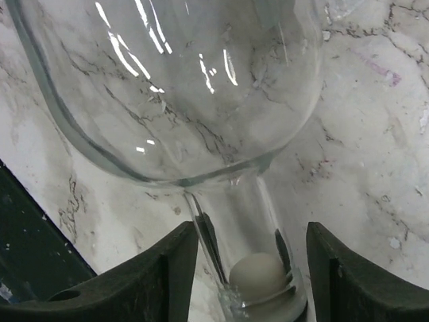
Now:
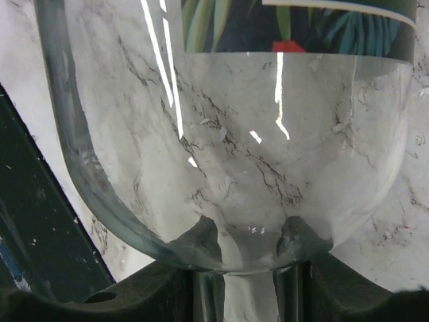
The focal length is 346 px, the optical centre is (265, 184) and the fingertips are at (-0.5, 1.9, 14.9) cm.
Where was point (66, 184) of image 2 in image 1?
[29, 183]
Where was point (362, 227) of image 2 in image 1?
[292, 168]
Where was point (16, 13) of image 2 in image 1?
out of view
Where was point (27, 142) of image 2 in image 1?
out of view
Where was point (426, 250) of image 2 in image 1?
[346, 177]
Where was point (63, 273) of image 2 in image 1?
[41, 271]
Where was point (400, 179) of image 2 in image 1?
[313, 120]
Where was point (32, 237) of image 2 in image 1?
[5, 242]
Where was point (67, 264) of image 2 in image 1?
[43, 261]
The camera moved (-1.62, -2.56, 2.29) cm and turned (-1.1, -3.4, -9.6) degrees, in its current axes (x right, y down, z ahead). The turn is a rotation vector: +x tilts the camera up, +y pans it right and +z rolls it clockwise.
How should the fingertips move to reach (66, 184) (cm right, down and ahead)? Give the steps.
In image 1: (29, 183)
Lens distortion: small
With the camera's turn undone = (29, 183) rotated by (1.1, 3.4, 9.6) degrees = (61, 140)
Shift in y = 140 - 184 = -44 px
Pixels from centre = 140 - 184 = -44 px
Depth = (focal length × move down - pixels from centre × move ahead) / shift = (346 × (-2.56) - (-44) × 2.29) / (-44) = (-885.76 - (-100.76)) / (-44) = -785 / (-44) = 17.8 cm
Right of the camera = (x - centre x) × depth / focal length = (66 - 265) × 17.8 / 346 = -10.2 cm
Down from the camera = (y - centre y) × depth / focal length = (184 - 184) × 17.8 / 346 = 0.0 cm
Offset = (right, down, depth) - fingertips = (-10.2, 0.0, 17.8) - (-0.5, 1.9, 14.9) = (-9.7, -1.9, 2.9) cm
Would closing now pinch that exact spot? no
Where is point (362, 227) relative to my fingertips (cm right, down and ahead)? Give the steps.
In image 1: (292, 168)
Lens distortion: small
With the camera's turn undone = (292, 168) rotated by (1.1, 3.4, 9.6) degrees = (316, 168)
Shift in y = 168 - 227 = -59 px
Pixels from centre = 168 - 184 = -16 px
Depth = (focal length × move down - pixels from centre × move ahead) / shift = (346 × (-2.56) - (-16) × 2.29) / (-59) = (-885.76 - (-36.64)) / (-59) = -849.12 / (-59) = 14.4 cm
Right of the camera = (x - centre x) × depth / focal length = (362 - 265) × 14.4 / 346 = 4.0 cm
Down from the camera = (y - centre y) × depth / focal length = (227 - 184) × 14.4 / 346 = 1.8 cm
Offset = (right, down, depth) - fingertips = (4.0, 1.8, 14.4) - (-0.5, 1.9, 14.9) = (4.5, -0.1, -0.5) cm
Would closing now pinch that exact spot? maybe
